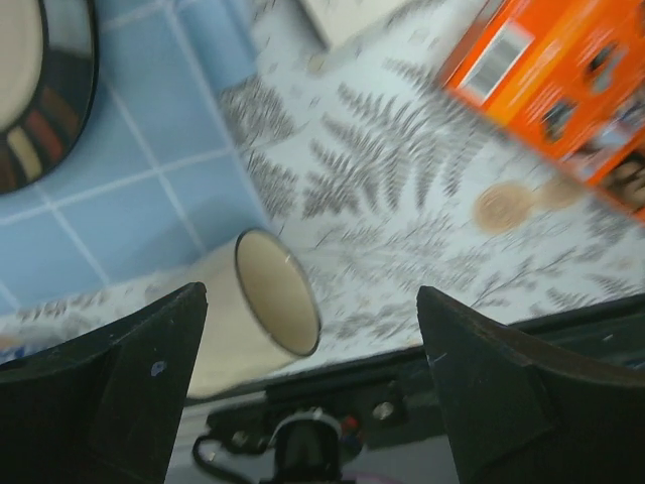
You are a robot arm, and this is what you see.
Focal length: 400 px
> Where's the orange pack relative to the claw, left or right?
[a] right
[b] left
[a]
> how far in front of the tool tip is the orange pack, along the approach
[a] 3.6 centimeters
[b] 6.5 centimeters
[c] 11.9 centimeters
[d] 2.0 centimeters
[c]
